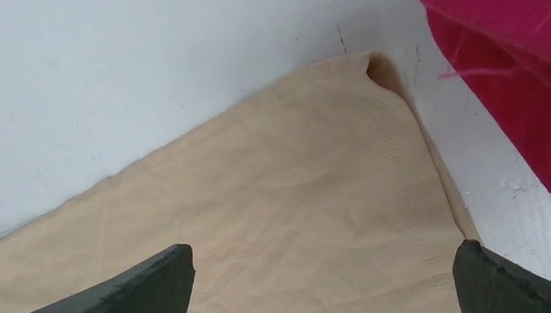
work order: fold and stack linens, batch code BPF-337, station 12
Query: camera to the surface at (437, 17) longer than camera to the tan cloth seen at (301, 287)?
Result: No.
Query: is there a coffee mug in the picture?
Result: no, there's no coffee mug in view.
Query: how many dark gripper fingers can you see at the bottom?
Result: two
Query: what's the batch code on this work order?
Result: BPF-337
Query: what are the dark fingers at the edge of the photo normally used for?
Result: gripping and picking things up
